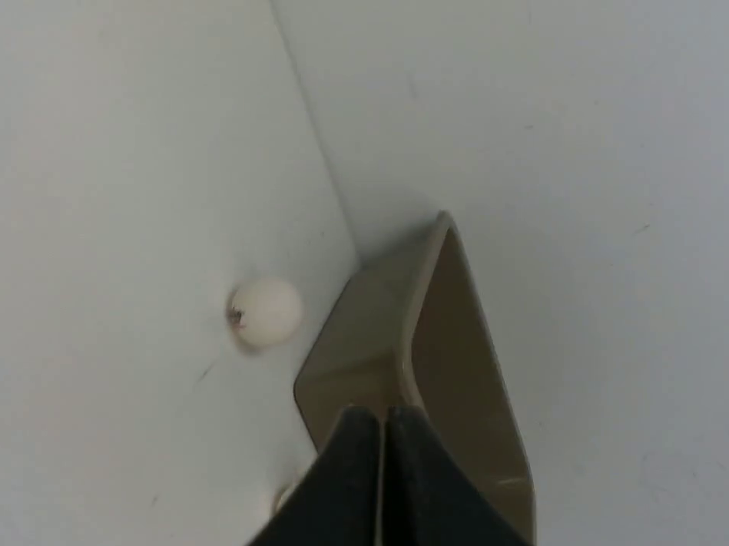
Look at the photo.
Operator: What would you say the width of the ball seen at (266, 302) is?
Robot: around 4.1 cm
Operator: The ball seen at (266, 302) is how far from the camera?
Robot: around 37.5 cm
